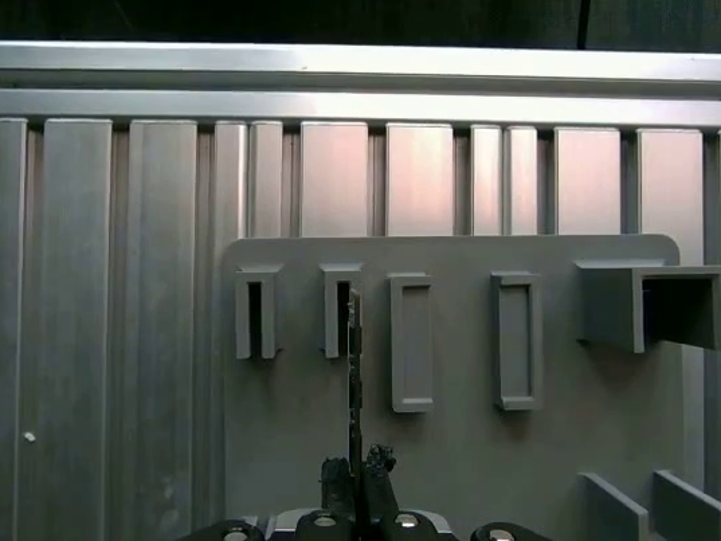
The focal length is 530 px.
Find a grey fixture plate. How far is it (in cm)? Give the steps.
Location: (477, 462)
Endpoints: (225, 393), (681, 390)
Apparent size = √((681 − 225)² + (393 − 390)²) = 456 px
Real size ≈ 20.6 cm
Depth = focal length × real size ÷ apparent size = 530 × 20.6 ÷ 456 = 23.9 cm
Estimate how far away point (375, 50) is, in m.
0.246
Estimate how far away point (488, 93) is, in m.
0.251
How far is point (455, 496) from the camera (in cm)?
23.6
